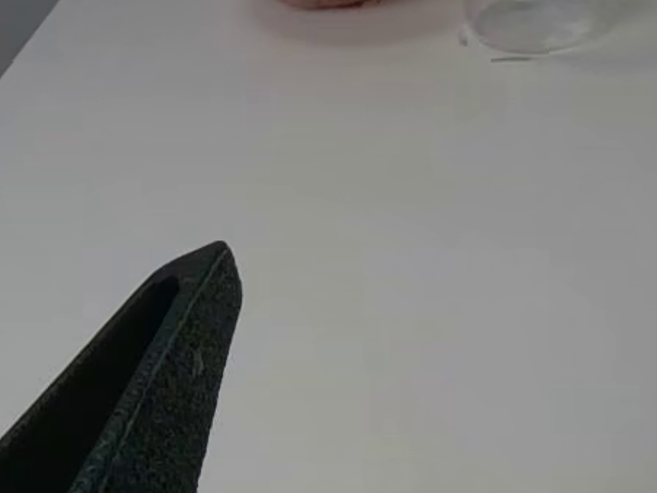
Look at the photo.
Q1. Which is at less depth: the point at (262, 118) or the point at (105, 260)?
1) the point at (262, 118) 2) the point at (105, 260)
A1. 2) the point at (105, 260)

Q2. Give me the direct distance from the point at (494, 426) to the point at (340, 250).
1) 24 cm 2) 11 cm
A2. 2) 11 cm

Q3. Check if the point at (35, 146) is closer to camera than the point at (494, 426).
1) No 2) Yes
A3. 1) No

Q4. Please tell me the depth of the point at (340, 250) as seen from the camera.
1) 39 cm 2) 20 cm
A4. 1) 39 cm

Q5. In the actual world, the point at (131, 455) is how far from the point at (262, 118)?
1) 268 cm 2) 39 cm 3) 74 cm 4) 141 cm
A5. 2) 39 cm

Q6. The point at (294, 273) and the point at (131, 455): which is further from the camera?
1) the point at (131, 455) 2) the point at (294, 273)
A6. 2) the point at (294, 273)

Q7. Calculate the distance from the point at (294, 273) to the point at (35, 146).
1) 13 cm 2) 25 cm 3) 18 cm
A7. 3) 18 cm

